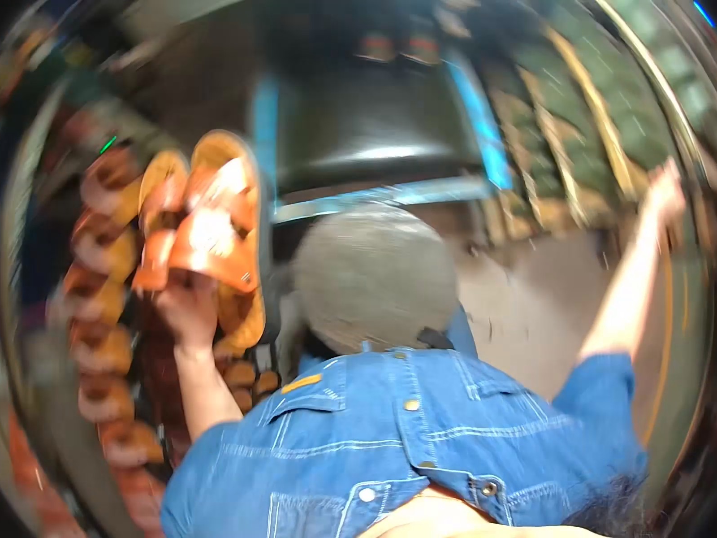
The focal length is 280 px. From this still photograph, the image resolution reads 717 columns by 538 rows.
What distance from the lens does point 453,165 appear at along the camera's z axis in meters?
0.613

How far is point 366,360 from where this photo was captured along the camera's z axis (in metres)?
0.329

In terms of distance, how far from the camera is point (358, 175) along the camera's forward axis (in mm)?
627

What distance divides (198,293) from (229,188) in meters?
0.126

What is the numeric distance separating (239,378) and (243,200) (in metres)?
0.788

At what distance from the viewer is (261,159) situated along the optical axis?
1.956 ft

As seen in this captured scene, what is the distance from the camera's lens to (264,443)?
0.725 feet

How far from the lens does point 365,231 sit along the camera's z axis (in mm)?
603

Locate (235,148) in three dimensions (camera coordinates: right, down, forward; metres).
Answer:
(-0.144, -0.139, 0.278)

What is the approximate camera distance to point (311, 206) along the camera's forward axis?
63.9cm

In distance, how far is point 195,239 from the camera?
0.792 ft

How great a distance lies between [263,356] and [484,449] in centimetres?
127.4

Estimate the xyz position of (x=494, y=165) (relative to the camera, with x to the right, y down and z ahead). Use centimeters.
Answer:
(33.5, -25.3, 58.5)

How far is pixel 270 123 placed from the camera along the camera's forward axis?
60.8 cm

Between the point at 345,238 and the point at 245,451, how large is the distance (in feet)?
1.564

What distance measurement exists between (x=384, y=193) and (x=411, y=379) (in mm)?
464

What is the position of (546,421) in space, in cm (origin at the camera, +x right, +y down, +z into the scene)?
(18.3, 15.1, 19.2)

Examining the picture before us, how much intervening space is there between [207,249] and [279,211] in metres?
0.406
